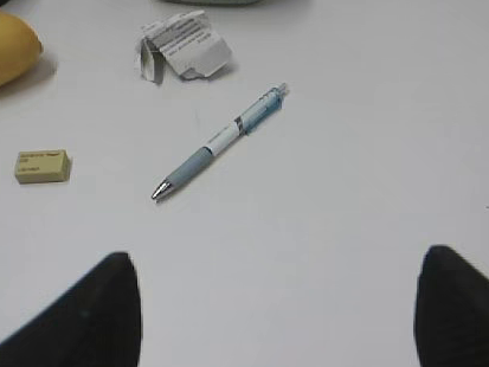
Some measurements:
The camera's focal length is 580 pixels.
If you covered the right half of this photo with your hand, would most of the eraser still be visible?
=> Yes.
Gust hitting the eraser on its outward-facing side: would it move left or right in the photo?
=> Right.
